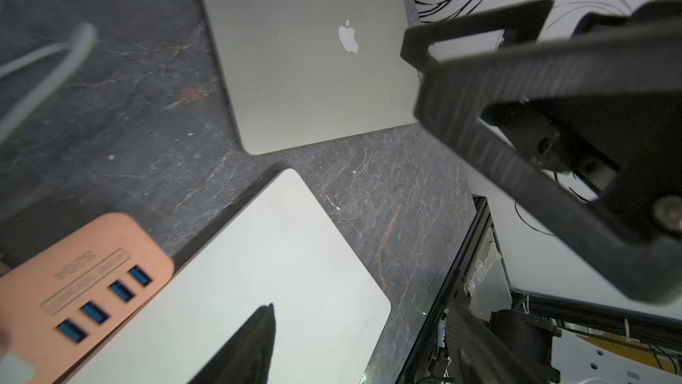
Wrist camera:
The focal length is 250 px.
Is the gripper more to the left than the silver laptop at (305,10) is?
No
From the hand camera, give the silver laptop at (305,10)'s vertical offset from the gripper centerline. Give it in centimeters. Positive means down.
-11.0
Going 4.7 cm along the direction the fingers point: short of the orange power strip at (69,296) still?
No
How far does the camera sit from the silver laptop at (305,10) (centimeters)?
26.2
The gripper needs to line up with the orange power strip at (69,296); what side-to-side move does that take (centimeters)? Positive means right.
-14.1
